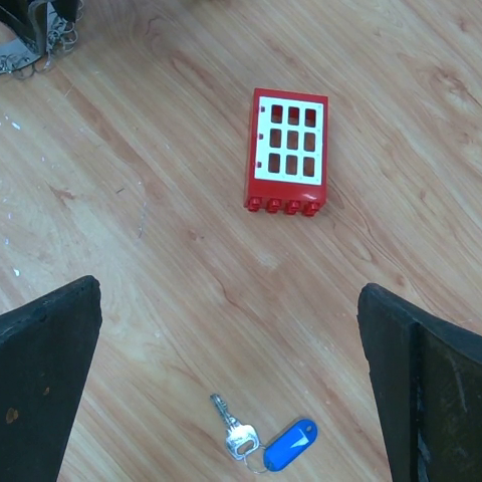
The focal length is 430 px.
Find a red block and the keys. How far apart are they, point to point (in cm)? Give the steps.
Red block: at (286, 151), depth ≈ 34.9 cm
Keys: at (290, 445), depth ≈ 32.6 cm
Difference across the image ≈ 22.8 cm
Depth difference = 34.9 - 32.6 = 2.3 cm
Total distance = √(difference across the image² + depth difference²) = √(22.8² + 2.3²) = 22.9 cm
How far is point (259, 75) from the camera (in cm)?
39.9
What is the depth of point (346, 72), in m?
0.411
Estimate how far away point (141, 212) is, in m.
0.358
